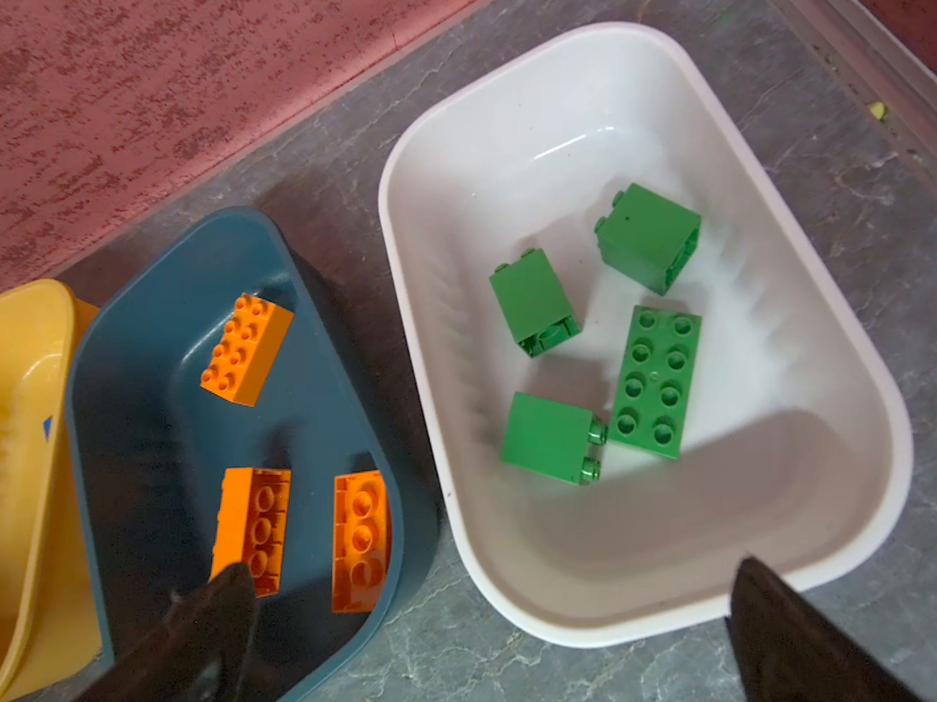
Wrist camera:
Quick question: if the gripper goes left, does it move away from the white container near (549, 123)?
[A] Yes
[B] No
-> [A] Yes
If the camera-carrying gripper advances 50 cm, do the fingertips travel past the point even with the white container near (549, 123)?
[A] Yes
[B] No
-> [A] Yes
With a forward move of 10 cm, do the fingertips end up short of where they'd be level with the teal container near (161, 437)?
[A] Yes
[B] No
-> [A] Yes
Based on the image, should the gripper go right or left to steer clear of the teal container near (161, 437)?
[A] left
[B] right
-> [B] right
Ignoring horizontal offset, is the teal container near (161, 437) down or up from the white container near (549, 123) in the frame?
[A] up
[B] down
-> [B] down
